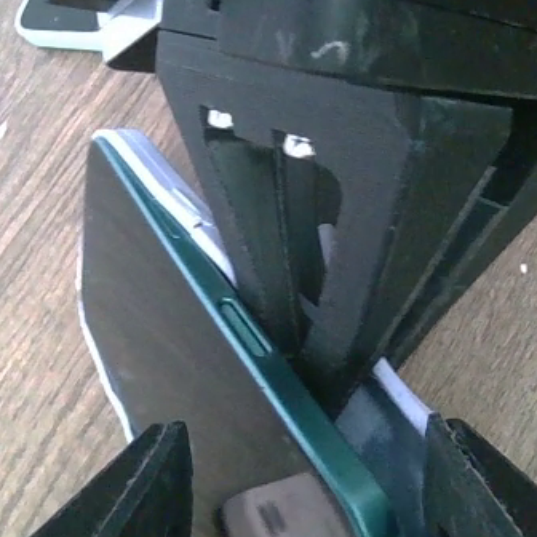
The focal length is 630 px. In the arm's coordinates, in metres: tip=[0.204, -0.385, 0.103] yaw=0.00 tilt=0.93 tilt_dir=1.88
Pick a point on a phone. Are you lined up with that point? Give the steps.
Phone: pixel (294, 528)
Going straight down, the gripper lands at: (325, 462)
Offset right in the image ≈ -0.010 m
Offset up in the image ≈ -0.010 m
Image right, in the arm's axes = (cos(yaw), sin(yaw)) = (cos(0.00), sin(0.00)) = (1.000, 0.000)
Image up, in the arm's axes = (-sin(yaw), cos(yaw)) = (0.000, 1.000)
Move = offset right · image right + offset up · image up = -0.010 · (1.000, 0.000) + (-0.010) · (0.000, 1.000) = (-0.010, -0.010) m
New position = tip + move = (0.204, -0.385) + (-0.010, -0.010) = (0.194, -0.395) m
Length of the move = √((-0.010)² + (-0.010)²) = 0.014 m
Lined up (within 0.02 m)? 0.014 < 0.02, so yes
